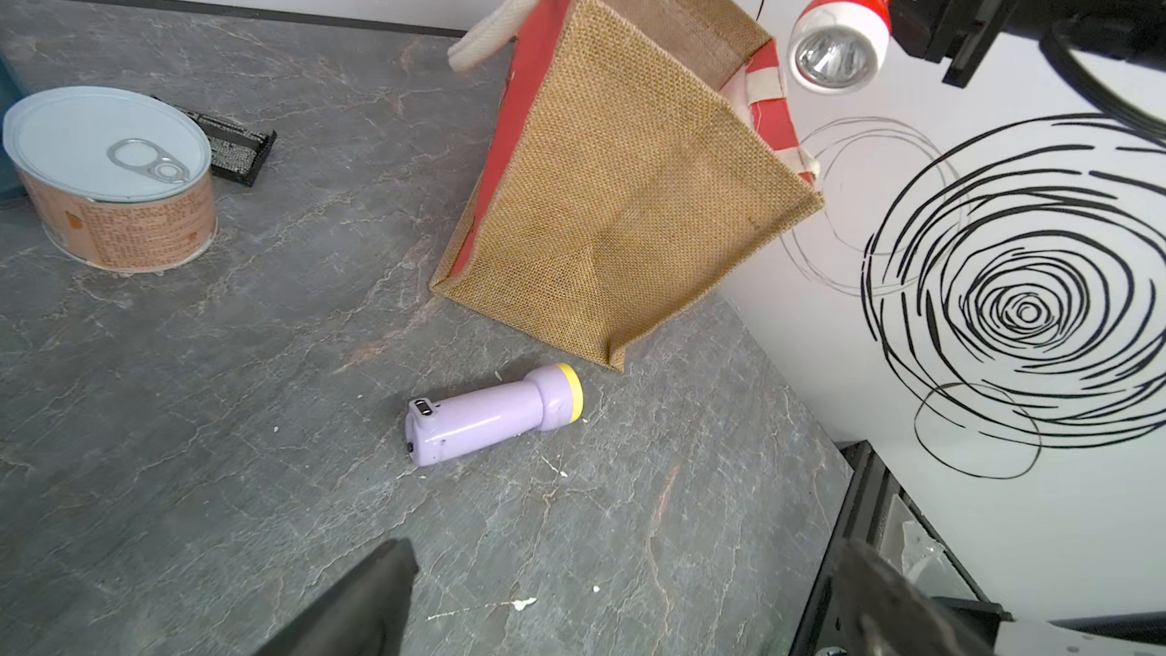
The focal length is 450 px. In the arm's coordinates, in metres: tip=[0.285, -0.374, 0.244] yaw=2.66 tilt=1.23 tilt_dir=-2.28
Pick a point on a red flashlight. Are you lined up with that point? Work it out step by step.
Red flashlight: pixel (847, 4)
Spot straight below the gripper: (394, 648)
Error right in the image ≈ 0.069 m
Error up in the image ≈ 0.202 m
Image right, in the arm's axes = (cos(yaw), sin(yaw)) = (cos(2.66), sin(2.66)) = (-0.886, 0.463)
Image up, in the arm's axes = (-sin(yaw), cos(yaw)) = (-0.463, -0.886)
Move = error right × image right + error up × image up = 0.069 × (-0.886, 0.463) + 0.202 × (-0.463, -0.886) = (-0.155, -0.147) m
Goal = tip + move = (0.285, -0.374) + (-0.155, -0.147) = (0.130, -0.521) m
Distance to move = √((-0.155)² + (-0.147)²) = 0.214 m
Lined up (within 0.02 m)? 0.214 ≥ 0.02, so no
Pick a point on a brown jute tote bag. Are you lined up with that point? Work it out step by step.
Brown jute tote bag: pixel (633, 206)
Spot straight below the gripper: (394, 648)
Error right in the image ≈ 0.064 m
Error up in the image ≈ 0.239 m
Image right, in the arm's axes = (cos(yaw), sin(yaw)) = (cos(2.66), sin(2.66)) = (-0.886, 0.463)
Image up, in the arm's axes = (-sin(yaw), cos(yaw)) = (-0.463, -0.886)
Move = error right × image right + error up × image up = 0.064 × (-0.886, 0.463) + 0.239 × (-0.463, -0.886) = (-0.167, -0.182) m
Goal = tip + move = (0.285, -0.374) + (-0.167, -0.182) = (0.118, -0.556) m
Distance to move = √((-0.167)² + (-0.182)²) = 0.247 m
Lined up (within 0.02 m)? 0.247 ≥ 0.02, so no
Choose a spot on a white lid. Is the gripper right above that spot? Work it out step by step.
White lid: pixel (110, 170)
Spot straight below the gripper: (394, 648)
Error right in the image ≈ -0.209 m
Error up in the image ≈ 0.179 m
Image right, in the arm's axes = (cos(yaw), sin(yaw)) = (cos(2.66), sin(2.66)) = (-0.886, 0.463)
Image up, in the arm's axes = (-sin(yaw), cos(yaw)) = (-0.463, -0.886)
Move = error right × image right + error up × image up = -0.209 × (-0.886, 0.463) + 0.179 × (-0.463, -0.886) = (0.102, -0.255) m
Goal = tip + move = (0.285, -0.374) + (0.102, -0.255) = (0.387, -0.629) m
Distance to move = √(0.102² + (-0.255)²) = 0.275 m
Lined up (within 0.02 m)? 0.275 ≥ 0.02, so no
